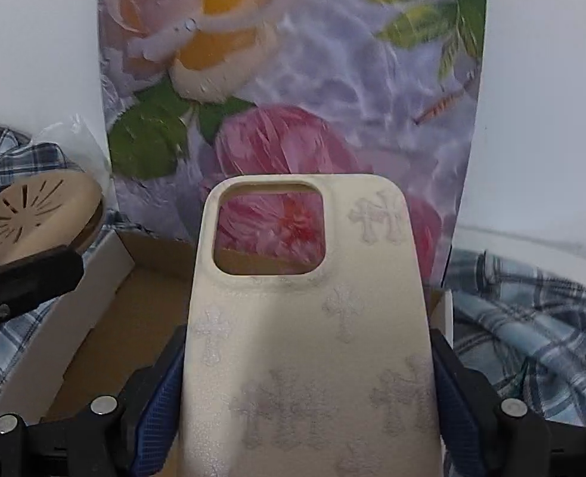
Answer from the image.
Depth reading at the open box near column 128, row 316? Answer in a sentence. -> That's 24.8 centimeters.
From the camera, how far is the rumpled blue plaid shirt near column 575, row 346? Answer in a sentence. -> It's about 16.2 centimeters away.
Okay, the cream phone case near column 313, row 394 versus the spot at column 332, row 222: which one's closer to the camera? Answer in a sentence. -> The closer one is the cream phone case near column 313, row 394.
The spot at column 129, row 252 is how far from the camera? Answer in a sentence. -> The camera is 26.8 centimeters from the spot at column 129, row 252.
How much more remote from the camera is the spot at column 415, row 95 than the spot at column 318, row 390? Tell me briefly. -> Approximately 9.5 centimeters.
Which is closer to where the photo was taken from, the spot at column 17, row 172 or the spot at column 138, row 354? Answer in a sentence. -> The spot at column 138, row 354 is nearer.
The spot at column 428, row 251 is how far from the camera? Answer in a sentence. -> It's 22.5 centimeters away.
